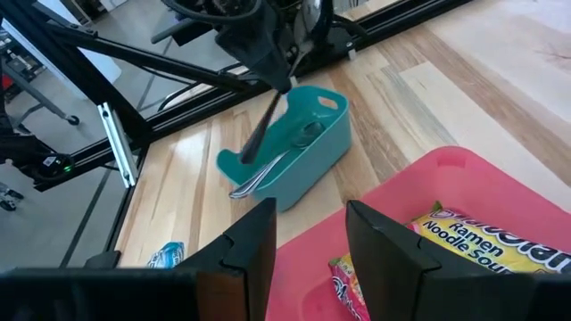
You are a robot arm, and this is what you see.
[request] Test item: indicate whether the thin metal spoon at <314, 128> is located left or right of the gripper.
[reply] right
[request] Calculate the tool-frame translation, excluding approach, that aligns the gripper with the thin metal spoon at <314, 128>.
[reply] 2.5 centimeters to the right / 3.6 centimeters down
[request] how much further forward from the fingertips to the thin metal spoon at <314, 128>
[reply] 26.9 centimeters
